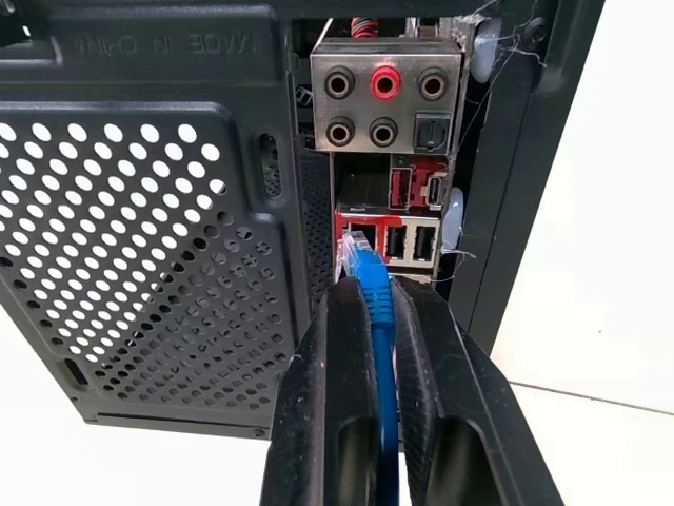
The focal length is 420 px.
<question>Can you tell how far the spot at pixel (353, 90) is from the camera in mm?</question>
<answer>101 millimeters</answer>
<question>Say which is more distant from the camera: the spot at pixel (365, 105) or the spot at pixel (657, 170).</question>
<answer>the spot at pixel (657, 170)</answer>
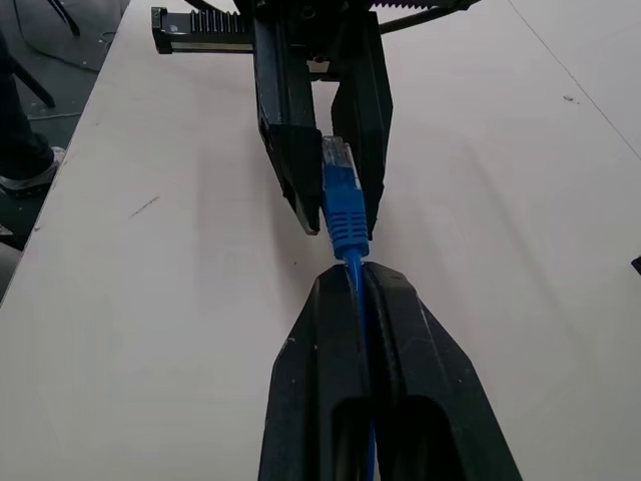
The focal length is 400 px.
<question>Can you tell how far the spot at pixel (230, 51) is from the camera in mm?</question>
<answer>160 millimeters</answer>
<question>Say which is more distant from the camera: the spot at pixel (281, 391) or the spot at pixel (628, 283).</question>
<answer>the spot at pixel (628, 283)</answer>
